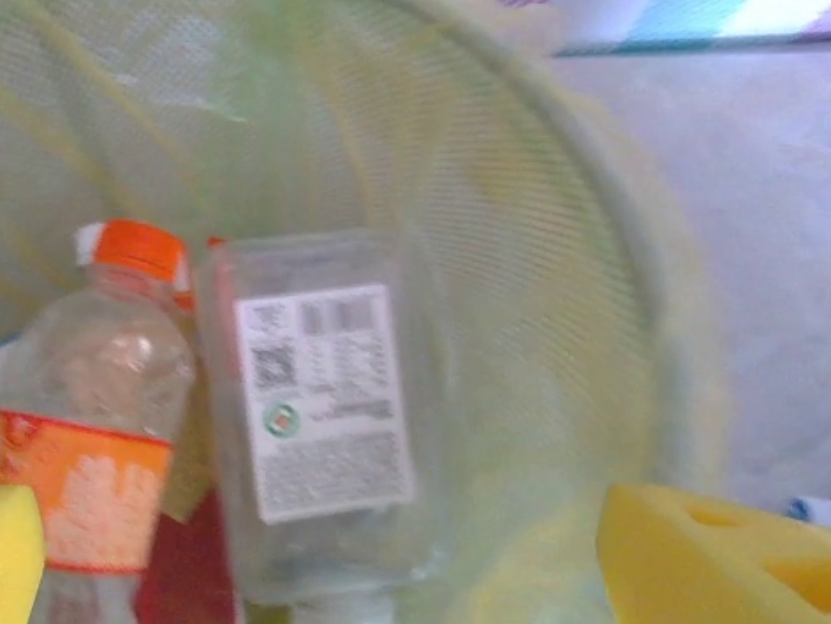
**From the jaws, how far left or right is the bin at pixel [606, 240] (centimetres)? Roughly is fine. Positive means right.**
+8

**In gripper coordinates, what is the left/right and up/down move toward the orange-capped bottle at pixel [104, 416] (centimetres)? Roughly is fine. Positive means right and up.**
(-7, -7)

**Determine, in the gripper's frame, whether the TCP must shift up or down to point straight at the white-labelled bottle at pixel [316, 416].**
down

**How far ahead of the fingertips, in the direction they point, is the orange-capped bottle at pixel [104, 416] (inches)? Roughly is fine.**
4

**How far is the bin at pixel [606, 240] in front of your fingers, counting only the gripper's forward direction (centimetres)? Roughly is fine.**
11

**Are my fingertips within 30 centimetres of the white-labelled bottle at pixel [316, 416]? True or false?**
true

